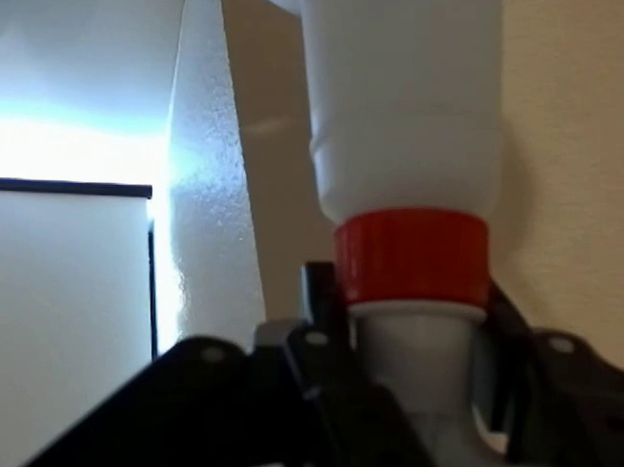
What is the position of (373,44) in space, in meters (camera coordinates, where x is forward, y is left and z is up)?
(0.160, -0.014, 0.043)

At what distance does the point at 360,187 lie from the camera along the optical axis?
16.0 cm

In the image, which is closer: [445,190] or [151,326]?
[445,190]

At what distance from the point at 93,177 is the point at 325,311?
2.440ft

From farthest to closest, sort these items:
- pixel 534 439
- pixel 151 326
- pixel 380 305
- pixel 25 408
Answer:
pixel 151 326, pixel 25 408, pixel 380 305, pixel 534 439

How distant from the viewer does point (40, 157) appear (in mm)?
798

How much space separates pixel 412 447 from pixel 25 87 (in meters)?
0.713

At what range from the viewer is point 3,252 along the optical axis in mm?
748

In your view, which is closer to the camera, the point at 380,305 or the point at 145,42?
the point at 380,305

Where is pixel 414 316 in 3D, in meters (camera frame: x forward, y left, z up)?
(0.147, -0.021, -0.017)

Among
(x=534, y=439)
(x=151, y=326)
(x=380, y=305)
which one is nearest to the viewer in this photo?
(x=534, y=439)

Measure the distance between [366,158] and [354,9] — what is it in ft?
0.112

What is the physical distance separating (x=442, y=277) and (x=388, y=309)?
0.043ft

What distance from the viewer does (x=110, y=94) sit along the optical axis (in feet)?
2.421

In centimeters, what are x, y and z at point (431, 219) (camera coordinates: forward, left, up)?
(15.4, -2.6, 0.3)

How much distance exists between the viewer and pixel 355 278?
0.503 feet

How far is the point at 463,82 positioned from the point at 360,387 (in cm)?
8.4

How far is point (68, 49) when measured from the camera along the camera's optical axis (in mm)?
683

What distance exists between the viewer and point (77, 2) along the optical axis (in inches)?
25.29

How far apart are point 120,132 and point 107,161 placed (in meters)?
0.051

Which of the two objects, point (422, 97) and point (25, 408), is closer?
point (422, 97)

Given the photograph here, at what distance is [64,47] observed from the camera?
2.230 ft

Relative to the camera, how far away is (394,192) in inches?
6.22
